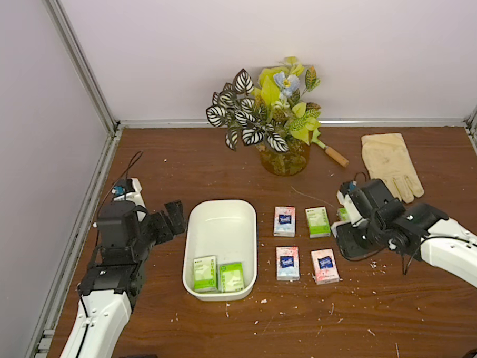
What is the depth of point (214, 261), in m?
0.910
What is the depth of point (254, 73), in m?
1.038
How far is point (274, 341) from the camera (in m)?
0.822
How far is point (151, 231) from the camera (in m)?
0.728
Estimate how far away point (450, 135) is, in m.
1.221
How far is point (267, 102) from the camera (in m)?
0.968
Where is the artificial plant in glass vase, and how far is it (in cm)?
(272, 113), 94.5 cm
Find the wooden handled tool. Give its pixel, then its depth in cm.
(337, 157), 112.8 cm
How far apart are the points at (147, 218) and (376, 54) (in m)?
0.754
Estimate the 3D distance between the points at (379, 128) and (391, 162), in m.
0.153
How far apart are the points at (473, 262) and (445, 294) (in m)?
0.435
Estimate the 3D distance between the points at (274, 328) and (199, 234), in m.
0.302
